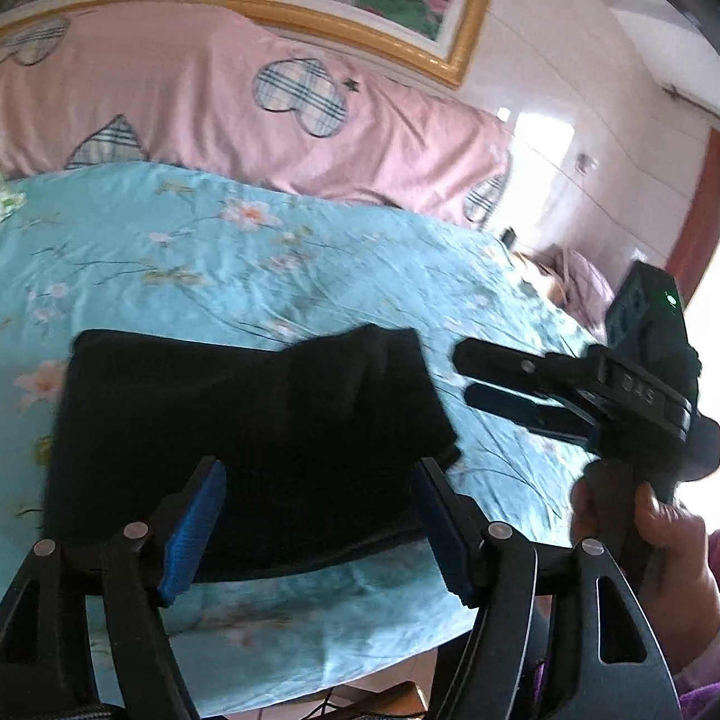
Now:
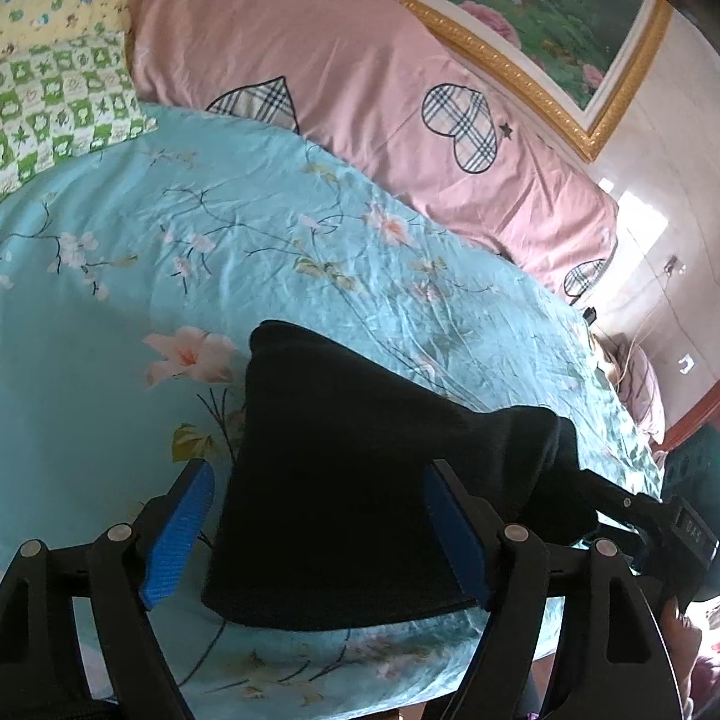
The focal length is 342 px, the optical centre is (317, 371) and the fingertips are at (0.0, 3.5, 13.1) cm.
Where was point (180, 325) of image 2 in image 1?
[39, 362]
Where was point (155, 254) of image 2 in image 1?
[22, 312]
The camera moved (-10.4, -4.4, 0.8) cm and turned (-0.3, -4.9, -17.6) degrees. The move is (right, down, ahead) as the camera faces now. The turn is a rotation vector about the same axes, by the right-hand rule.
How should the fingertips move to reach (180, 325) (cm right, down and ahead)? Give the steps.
In image 1: (39, 362)
Lens distortion: too large to triangulate
Depth by eye ≈ 23.3 cm
Right of the camera ≈ -10.0 cm
Down from the camera ≈ -3.3 cm
From the fingertips = (right, down, depth) − fingertips = (-10.0, -3.3, 23.3) − (0.0, 3.5, 13.1) = (-10.0, -6.8, 10.2) cm
Between the fingers? no
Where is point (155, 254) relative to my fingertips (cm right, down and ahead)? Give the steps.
In image 1: (22, 312)
Lens distortion: too large to triangulate
Depth by eye ≈ 26.5 cm
Right of the camera ≈ -14.3 cm
Down from the camera ≈ -10.4 cm
From the fingertips = (right, down, depth) − fingertips = (-14.3, -10.4, 26.5) − (0.0, 3.5, 13.1) = (-14.3, -13.9, 13.4) cm
Between the fingers? no
